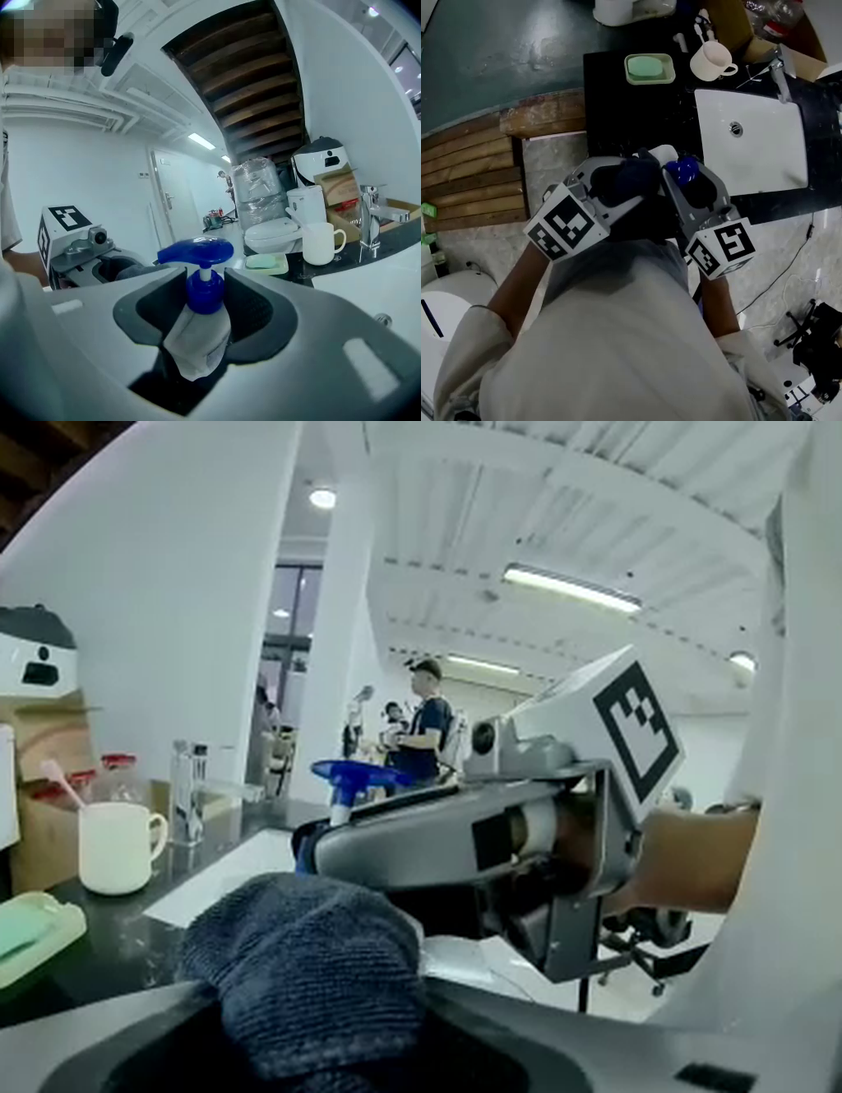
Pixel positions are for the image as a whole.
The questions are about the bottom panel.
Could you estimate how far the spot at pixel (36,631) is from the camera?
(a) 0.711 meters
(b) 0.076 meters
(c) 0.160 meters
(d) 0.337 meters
(a) 0.711 meters
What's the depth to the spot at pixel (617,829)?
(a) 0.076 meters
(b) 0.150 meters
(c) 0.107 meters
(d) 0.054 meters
(b) 0.150 meters
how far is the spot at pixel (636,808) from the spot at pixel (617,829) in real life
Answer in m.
0.013 meters
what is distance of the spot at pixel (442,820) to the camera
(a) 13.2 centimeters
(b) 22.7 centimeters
(a) 13.2 centimeters
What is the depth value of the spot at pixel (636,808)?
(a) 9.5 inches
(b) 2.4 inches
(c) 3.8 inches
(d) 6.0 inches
(d) 6.0 inches
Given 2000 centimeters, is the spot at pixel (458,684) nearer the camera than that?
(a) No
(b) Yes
(b) Yes
